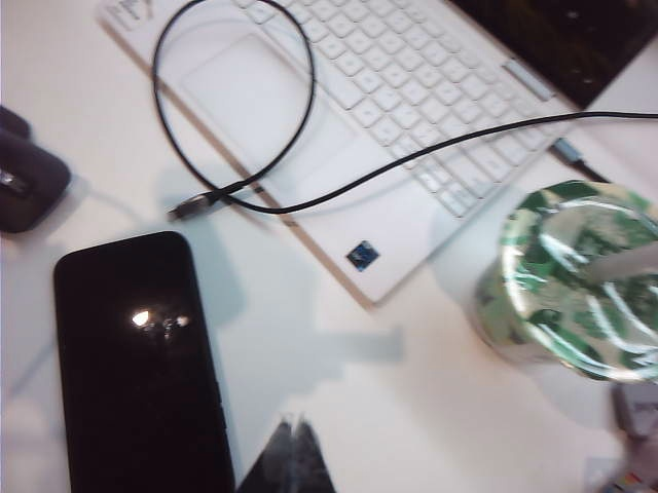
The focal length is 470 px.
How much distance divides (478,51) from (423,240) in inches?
6.27

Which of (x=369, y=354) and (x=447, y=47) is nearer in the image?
(x=369, y=354)

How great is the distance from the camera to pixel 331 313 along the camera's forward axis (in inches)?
11.36

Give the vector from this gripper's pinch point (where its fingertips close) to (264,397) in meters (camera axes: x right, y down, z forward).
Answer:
(-0.032, 0.051, 0.175)

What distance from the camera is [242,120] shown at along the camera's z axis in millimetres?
324

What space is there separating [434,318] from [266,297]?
0.10 m

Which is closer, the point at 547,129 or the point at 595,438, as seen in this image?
the point at 595,438

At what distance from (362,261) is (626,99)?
24.3 cm

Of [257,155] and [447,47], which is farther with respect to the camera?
[447,47]

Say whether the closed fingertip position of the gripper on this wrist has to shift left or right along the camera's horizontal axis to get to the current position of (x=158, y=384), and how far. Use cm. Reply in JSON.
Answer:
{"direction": "left", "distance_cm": 8.9}

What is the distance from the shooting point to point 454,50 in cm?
35.1

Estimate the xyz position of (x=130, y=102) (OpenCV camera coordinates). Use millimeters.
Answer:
(-144, -100, 329)

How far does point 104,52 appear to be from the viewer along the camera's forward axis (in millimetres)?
342

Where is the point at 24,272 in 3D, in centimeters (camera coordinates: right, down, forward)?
(-19.0, 1.7, 28.7)

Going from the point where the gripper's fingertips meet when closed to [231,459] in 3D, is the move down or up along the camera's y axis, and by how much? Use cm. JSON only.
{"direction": "down", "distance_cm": 7.8}

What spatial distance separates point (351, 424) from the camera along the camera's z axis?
0.27m

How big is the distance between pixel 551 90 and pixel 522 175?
7.4cm

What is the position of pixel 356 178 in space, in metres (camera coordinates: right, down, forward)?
(0.014, -0.045, 0.313)

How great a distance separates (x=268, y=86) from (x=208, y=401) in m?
0.21

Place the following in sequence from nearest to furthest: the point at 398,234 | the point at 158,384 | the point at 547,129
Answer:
the point at 158,384 → the point at 398,234 → the point at 547,129

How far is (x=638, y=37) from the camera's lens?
0.973ft

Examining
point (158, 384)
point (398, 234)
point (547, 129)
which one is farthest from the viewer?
point (547, 129)

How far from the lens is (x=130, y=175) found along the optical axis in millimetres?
312

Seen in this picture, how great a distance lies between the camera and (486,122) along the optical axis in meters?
0.33

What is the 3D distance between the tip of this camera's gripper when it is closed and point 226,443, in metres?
0.18

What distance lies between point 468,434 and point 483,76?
247 millimetres

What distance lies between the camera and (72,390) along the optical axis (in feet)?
0.84
